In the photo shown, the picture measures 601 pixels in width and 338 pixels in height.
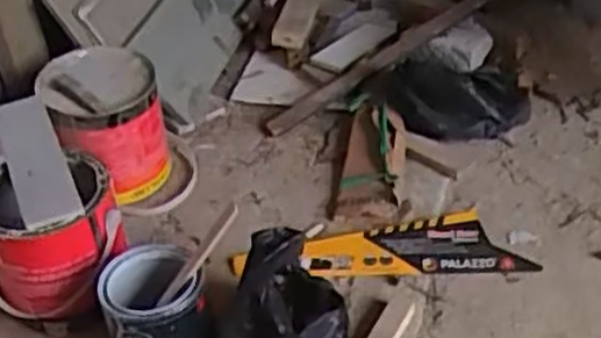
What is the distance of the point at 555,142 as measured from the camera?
1.204 m

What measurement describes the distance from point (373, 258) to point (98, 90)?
413 millimetres

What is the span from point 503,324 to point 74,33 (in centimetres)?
69.8

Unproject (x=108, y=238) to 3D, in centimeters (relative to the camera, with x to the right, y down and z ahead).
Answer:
(-21.2, 7.7, 96.1)

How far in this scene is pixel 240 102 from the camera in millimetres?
1343

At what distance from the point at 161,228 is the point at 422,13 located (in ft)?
2.002

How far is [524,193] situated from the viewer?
112.8 centimetres

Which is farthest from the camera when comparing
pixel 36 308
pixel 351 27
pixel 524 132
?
pixel 351 27

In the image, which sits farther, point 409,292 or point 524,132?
point 524,132

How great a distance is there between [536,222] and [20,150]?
0.637 meters

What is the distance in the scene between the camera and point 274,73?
4.544 ft

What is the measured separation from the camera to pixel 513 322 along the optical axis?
0.966m

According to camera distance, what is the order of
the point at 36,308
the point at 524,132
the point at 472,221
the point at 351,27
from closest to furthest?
1. the point at 36,308
2. the point at 472,221
3. the point at 524,132
4. the point at 351,27

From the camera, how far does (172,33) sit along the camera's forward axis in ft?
4.411

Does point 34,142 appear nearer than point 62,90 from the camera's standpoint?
Yes

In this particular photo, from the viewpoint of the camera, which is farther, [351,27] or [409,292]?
[351,27]

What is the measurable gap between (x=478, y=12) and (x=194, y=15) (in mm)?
465

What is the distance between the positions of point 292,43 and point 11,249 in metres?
0.606

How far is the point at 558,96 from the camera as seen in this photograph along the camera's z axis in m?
1.294

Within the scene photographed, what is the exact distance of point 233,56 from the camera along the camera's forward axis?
1420 mm

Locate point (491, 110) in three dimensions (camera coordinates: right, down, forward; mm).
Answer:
(266, -81, 1190)

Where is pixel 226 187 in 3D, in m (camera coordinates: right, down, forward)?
(-0.102, 0.026, 1.192)

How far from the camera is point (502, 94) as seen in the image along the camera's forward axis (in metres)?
1.226
